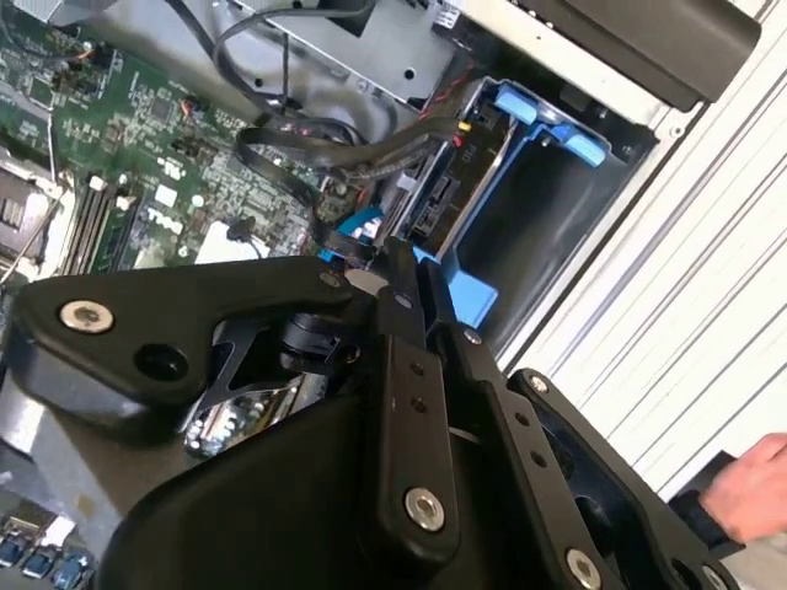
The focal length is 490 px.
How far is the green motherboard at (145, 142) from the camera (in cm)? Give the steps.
Physical span ≈ 12.6 cm
Opposite edges: (87, 241), (179, 85)
Span in the image = √((179 - 87)² + (241 - 85)²) = 181 px
Distance from the camera = focal length × physical span / span in the image = 490 × 12.6 / 181 = 34.1 cm
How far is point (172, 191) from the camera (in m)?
0.344
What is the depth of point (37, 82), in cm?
32.4
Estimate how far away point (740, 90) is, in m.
0.314
